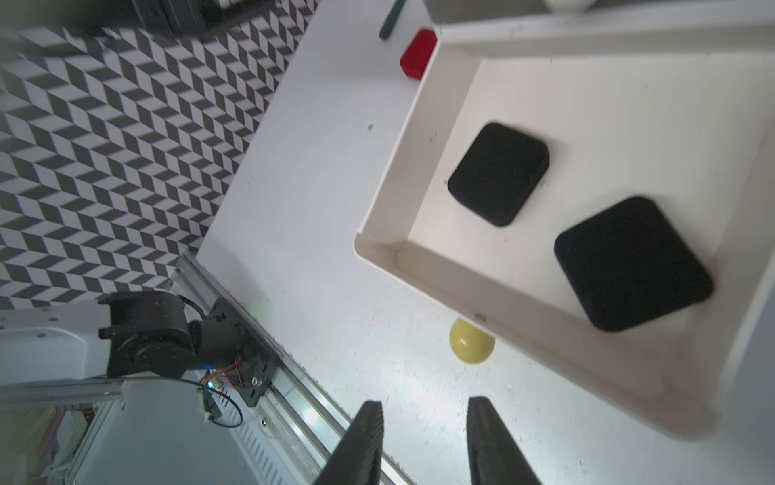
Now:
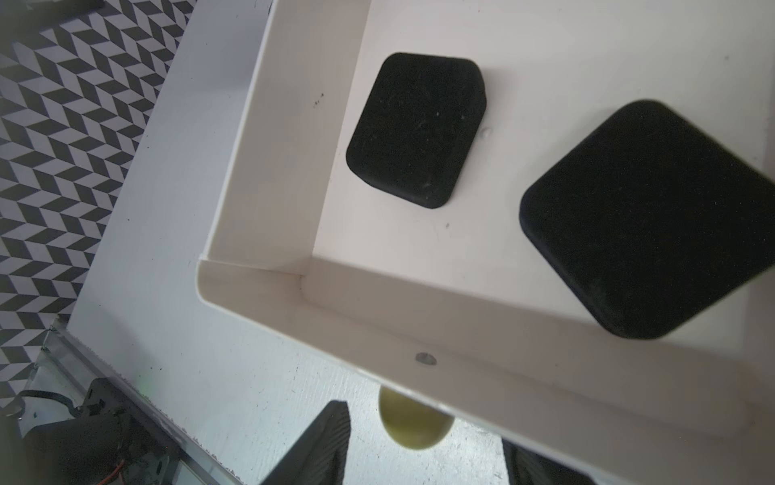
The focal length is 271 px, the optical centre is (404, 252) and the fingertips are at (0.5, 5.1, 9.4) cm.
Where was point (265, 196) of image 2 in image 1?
[393, 201]
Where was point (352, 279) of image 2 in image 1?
[436, 261]
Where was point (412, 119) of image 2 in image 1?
[497, 170]
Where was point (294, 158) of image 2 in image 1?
[411, 177]
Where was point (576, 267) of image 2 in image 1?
[579, 283]
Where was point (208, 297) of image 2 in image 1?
[363, 258]
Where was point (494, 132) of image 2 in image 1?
[550, 186]
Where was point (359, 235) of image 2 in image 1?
[444, 232]
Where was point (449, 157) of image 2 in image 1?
[517, 198]
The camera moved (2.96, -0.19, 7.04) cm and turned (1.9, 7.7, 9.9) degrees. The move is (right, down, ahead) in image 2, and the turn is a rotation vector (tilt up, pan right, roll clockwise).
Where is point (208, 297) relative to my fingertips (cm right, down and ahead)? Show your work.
Same point in image 1: (363, 258)
Lens distortion: small
Corrected for the turn = (363, 258) rotated by (-1.9, -7.7, -9.9) degrees = (327, 278)
Disparity in x = 327 − 208 = 119 px
Pixels from centre = 327 − 404 = -77 px
Depth = (focal length × move right − pixels from centre × move ahead) ÷ disparity = (271 × 2.96 − (-77) × 7.04) ÷ 119 = (802.16 − (-542.08)) ÷ 119 = 1344.24 ÷ 119 = 11.3 cm
Right of the camera = (x − centre x) × depth ÷ focal length = (208 − 404) × 11.3 ÷ 271 = -8.2 cm
Down from the camera = (y − centre y) × depth ÷ focal length = (297 − 252) × 11.3 ÷ 271 = 1.9 cm
From the fingertips = (right, down, depth) − fingertips = (-8.2, 1.9, 11.3) − (0.5, 5.1, 9.4) = (-8.7, -3.2, 1.9) cm
Between the fingers? no
